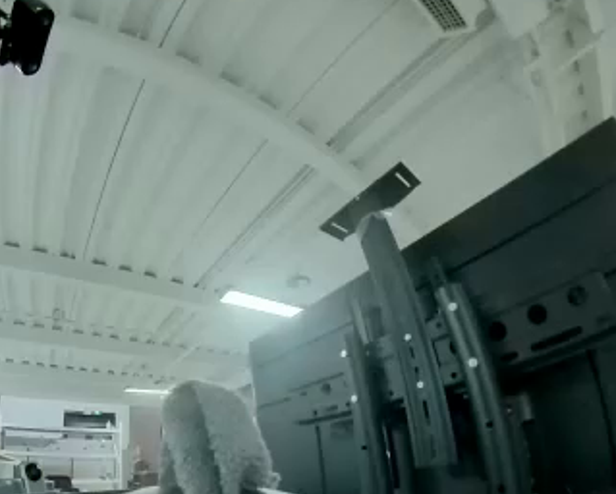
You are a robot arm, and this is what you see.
Tell me the depth offset from the grey cloth at x=209, y=460 to the spot at x=483, y=342. Use cm. 34.6 centimeters
What's the camera's distance to the spot at x=84, y=141? Use cm. 137.2 centimeters
Work out how far the spot at x=20, y=157 is from the camera's viewpoint. Use cm. 123.3 centimeters
